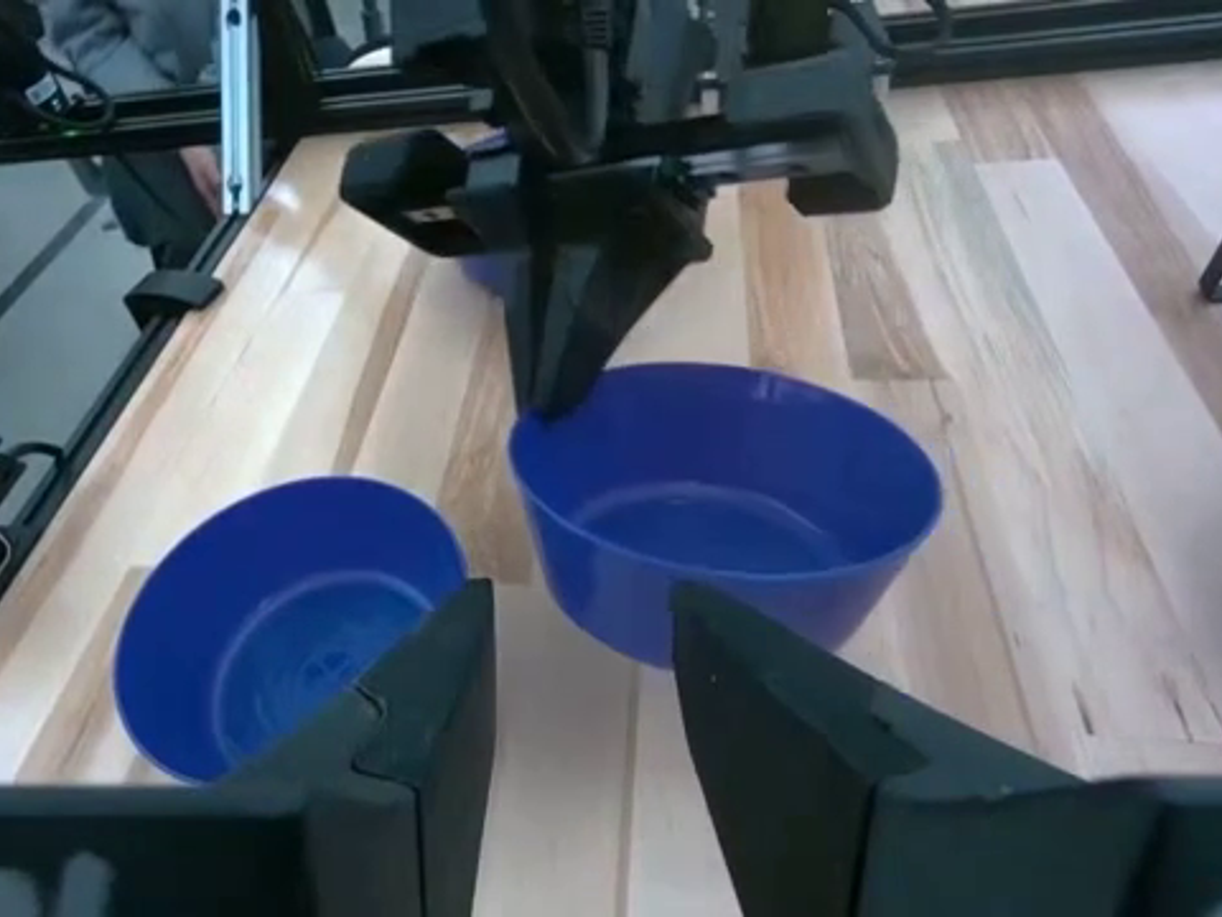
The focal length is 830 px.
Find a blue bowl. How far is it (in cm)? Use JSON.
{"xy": [311, 574], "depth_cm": 32.6}
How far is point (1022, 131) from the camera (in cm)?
48.2
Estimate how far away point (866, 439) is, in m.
0.245
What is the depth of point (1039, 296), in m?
0.383
